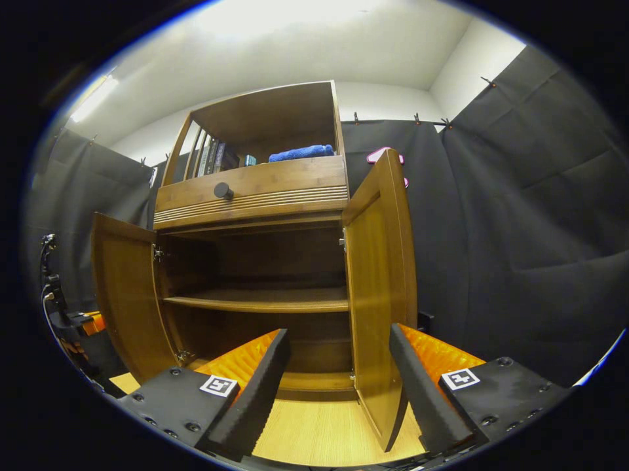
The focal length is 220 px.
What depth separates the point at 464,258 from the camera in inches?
20.70

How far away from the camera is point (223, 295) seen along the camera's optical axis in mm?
355

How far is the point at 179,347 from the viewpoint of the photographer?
0.955 ft

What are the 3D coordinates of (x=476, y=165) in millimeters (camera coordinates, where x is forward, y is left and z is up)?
(499, -521, 268)

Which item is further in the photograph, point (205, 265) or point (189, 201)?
point (205, 265)

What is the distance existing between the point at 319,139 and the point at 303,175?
11.56 inches

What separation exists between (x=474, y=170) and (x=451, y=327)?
58.6 cm

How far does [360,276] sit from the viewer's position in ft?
0.666

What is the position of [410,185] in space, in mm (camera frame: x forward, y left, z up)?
(578, -292, 178)

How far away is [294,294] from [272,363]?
11.13 inches

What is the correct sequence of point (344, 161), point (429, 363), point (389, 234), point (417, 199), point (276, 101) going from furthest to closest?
1. point (417, 199)
2. point (276, 101)
3. point (344, 161)
4. point (389, 234)
5. point (429, 363)

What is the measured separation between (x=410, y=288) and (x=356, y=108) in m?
1.288

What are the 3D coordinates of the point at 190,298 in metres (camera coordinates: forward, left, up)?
(0.316, 0.228, -0.127)

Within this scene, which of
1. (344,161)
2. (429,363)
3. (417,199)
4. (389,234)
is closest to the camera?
(429,363)

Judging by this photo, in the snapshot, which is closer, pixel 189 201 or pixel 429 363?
pixel 429 363

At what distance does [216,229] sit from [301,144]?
1.152 feet

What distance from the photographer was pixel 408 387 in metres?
0.067

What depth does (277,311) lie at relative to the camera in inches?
10.57

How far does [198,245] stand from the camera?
0.437 m

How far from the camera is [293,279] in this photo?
0.476 meters

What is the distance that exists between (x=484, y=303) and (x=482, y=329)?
9.6 centimetres

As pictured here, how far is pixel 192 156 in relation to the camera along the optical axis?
16.27 inches

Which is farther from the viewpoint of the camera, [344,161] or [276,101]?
[276,101]
